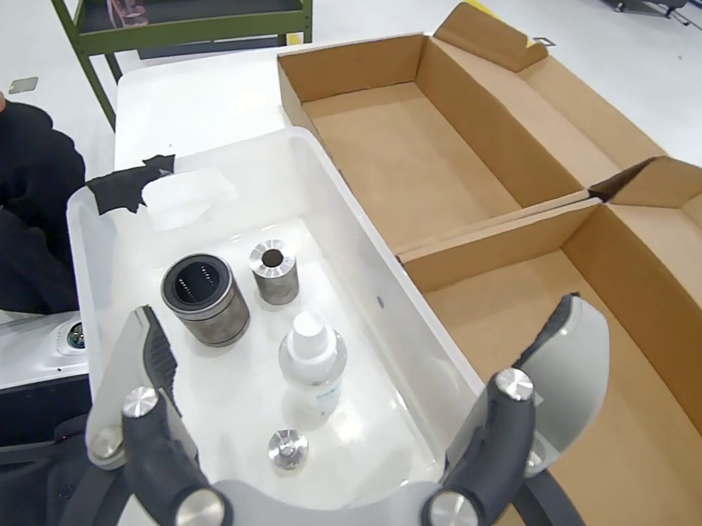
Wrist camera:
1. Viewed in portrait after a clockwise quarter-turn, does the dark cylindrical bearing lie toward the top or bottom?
top
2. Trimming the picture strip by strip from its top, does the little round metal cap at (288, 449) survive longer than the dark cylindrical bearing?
yes
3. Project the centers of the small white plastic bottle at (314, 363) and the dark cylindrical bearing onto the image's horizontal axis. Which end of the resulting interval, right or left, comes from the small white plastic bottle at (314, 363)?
right
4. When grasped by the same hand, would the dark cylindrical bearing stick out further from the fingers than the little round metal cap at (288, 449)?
yes
